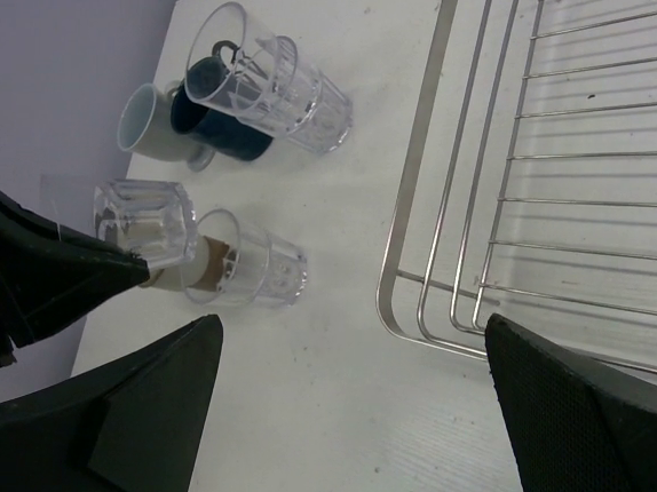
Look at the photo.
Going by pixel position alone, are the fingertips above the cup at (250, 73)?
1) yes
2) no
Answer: 2
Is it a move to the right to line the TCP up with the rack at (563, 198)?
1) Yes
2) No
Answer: 1
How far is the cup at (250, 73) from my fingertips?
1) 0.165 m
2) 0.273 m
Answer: 2
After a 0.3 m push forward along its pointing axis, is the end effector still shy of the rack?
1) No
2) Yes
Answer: 1
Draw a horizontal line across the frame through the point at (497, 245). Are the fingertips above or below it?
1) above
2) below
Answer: 2
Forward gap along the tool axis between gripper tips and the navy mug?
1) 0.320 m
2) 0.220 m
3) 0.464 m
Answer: 1
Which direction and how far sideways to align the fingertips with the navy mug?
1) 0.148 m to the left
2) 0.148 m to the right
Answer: 1
